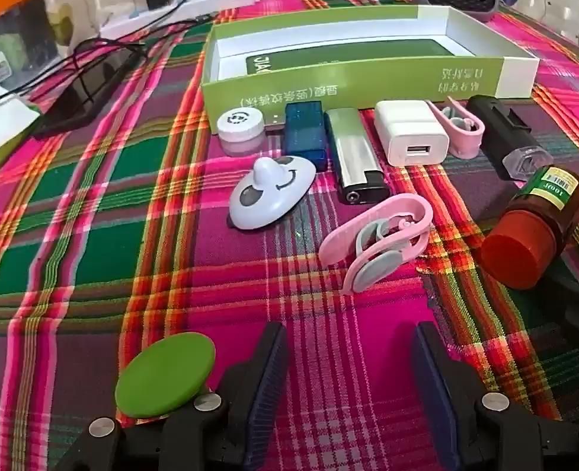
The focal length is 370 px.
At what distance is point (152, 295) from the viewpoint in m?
0.148

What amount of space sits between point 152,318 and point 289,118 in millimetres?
128

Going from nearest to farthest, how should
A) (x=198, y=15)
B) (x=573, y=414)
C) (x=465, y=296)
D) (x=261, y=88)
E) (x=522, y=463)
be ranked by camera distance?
(x=522, y=463) < (x=573, y=414) < (x=465, y=296) < (x=261, y=88) < (x=198, y=15)

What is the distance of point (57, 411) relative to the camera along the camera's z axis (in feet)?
0.379

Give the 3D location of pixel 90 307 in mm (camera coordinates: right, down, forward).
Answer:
(-92, 32, 147)

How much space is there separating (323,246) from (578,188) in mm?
112

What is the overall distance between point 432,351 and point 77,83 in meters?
0.410

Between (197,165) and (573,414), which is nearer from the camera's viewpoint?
(573,414)

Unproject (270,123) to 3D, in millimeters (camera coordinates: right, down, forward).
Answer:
(-12, -65, 205)

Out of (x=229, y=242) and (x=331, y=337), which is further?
(x=229, y=242)

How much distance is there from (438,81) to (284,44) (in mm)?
164

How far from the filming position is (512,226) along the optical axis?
115mm

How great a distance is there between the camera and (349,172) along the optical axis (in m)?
0.169

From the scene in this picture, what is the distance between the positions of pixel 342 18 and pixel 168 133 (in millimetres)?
197

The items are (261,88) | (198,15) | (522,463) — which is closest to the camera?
(522,463)

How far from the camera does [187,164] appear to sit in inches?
8.11

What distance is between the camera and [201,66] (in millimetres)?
308

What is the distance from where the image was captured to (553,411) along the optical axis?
90 mm

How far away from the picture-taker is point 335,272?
0.144 metres

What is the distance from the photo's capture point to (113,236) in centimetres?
17.5

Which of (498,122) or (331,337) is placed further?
(498,122)

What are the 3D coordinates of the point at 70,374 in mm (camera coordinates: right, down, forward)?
(-94, 57, 126)

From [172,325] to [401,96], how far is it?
18.9 cm
